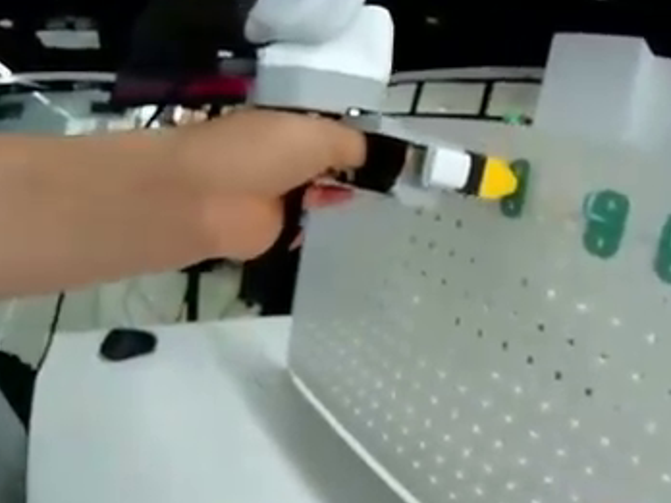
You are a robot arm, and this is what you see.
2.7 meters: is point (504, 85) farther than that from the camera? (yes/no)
Yes.

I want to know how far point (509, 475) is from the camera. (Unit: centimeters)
26.0 centimeters.

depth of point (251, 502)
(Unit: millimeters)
335 millimeters.

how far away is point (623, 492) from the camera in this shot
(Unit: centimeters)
17.9 centimeters.

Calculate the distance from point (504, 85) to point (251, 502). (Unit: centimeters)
414.6 centimeters.

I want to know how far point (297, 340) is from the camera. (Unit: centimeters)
56.8 centimeters.

